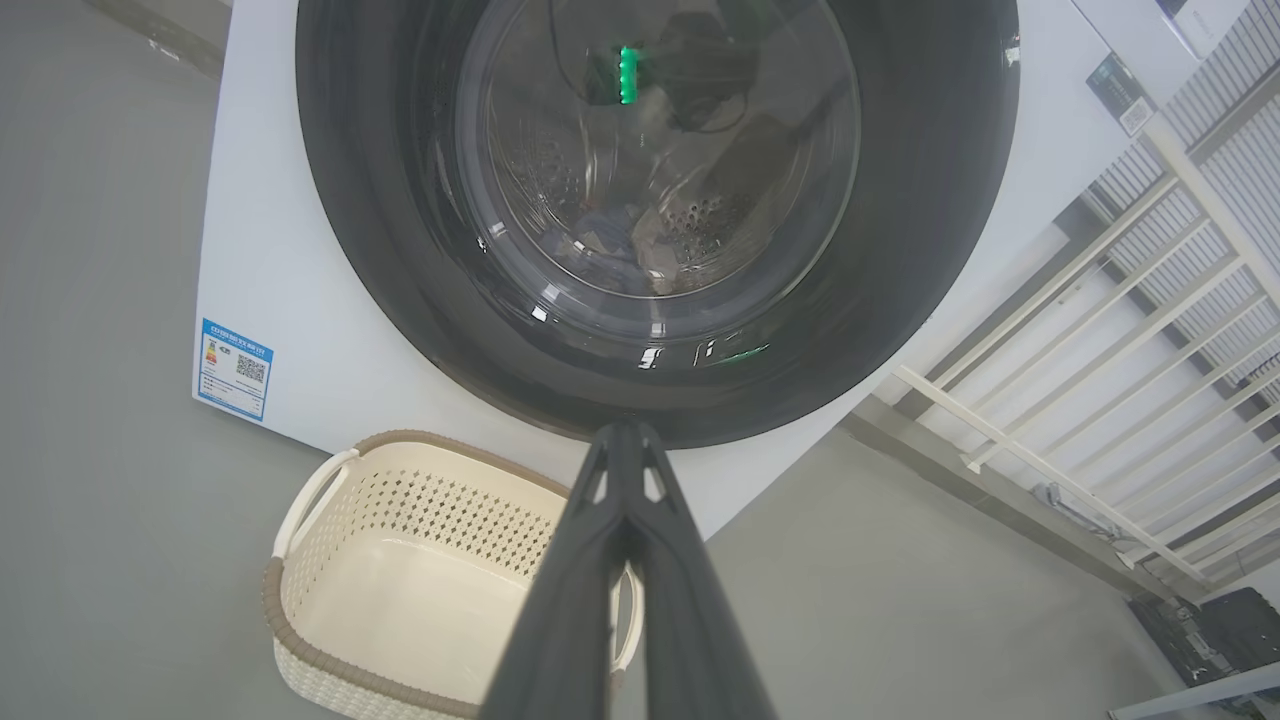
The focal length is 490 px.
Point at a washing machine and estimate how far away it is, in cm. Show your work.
Position in the image: (584, 213)
Edges: (200, 267), (1002, 267)
Size in pixels = 1002 − 200 = 802 px
Physical size ≈ 68.2 cm
Depth = focal length × physical size / size in pixels = 490 × 68.2 / 802 = 41.7 cm
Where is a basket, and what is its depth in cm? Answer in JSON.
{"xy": [406, 556], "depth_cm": 52.9}
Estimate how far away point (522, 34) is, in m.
0.329
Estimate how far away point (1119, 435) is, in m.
1.628
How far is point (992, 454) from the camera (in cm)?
173.6
